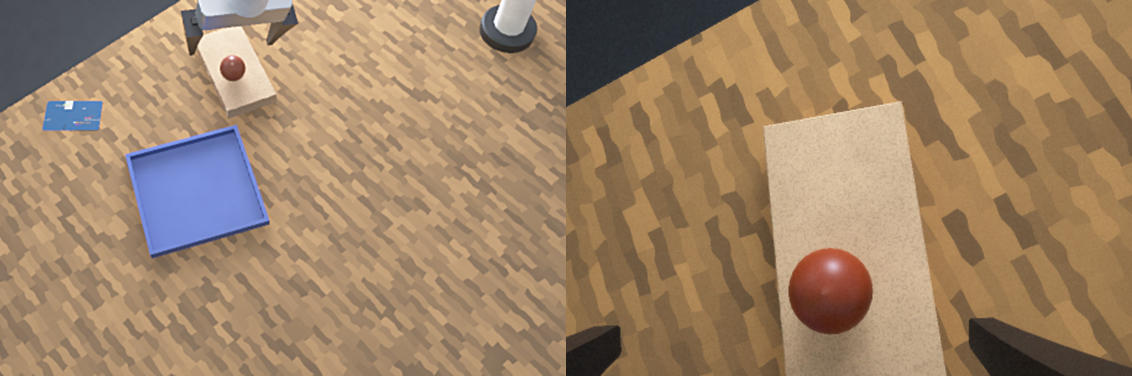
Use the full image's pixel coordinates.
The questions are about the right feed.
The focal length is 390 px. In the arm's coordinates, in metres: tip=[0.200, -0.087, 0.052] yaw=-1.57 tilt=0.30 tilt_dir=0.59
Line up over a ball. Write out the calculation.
Ball: pixel (831, 291)
Where the gripper would land: (820, 318)
Offset right in the image ≈ 0.005 m
Offset up in the image ≈ 0.012 m
Image right, in the arm's axes = (cos(yaw), sin(yaw)) = (cos(-1.57), sin(-1.57)) = (0.001, -1.000)
Image up, in the arm's axes = (-sin(yaw), cos(yaw)) = (1.000, 0.001)
Move = offset right · image right + offset up · image up = 0.005 · (0.001, -1.000) + 0.012 · (1.000, 0.001) = (0.012, -0.005) m
Goal = tip + move = (0.200, -0.087) + (0.012, -0.005) = (0.212, -0.092) m
Length of the move = √(0.012² + (-0.005)²) = 0.013 m
Lined up before the move (within 0.02 m)? 0.013 < 0.02, so yes
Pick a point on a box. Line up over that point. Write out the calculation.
Box: pixel (872, 220)
Where the gripper would land: (820, 318)
Offset right in the image ≈ 0.022 m
Offset up in the image ≈ 0.047 m
Image right, in the arm's axes = (cos(yaw), sin(yaw)) = (cos(-1.57), sin(-1.57)) = (0.001, -1.000)
Image up, in the arm's axes = (-sin(yaw), cos(yaw)) = (1.000, 0.001)
Move = offset right · image right + offset up · image up = 0.022 · (0.001, -1.000) + 0.047 · (1.000, 0.001) = (0.047, -0.022) m
Goal = tip + move = (0.200, -0.087) + (0.047, -0.022) = (0.247, -0.109) m
Length of the move = √(0.047² + (-0.022)²) = 0.052 m
Lined up before the move (within 0.02 m)? 0.052 ≥ 0.02, so no
